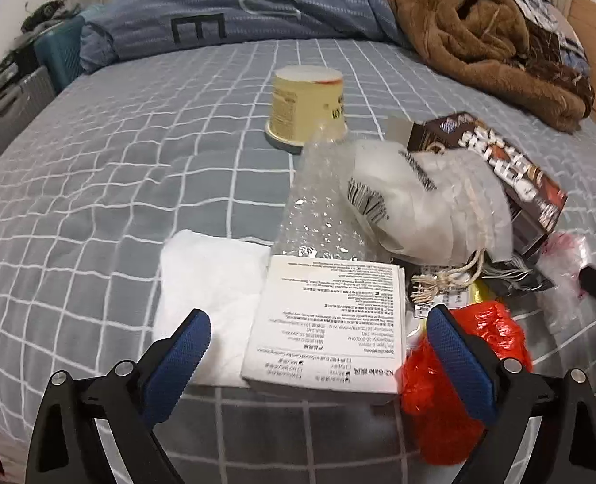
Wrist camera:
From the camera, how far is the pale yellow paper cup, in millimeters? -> 221 mm.
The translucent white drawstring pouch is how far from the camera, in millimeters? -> 136 mm.
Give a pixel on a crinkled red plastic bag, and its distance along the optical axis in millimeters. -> <438, 411>, 86 mm
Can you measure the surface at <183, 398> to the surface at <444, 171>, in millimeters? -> 221 mm.
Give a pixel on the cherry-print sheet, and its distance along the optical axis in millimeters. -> Cherry-print sheet not visible.
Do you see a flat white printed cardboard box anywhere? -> Yes.
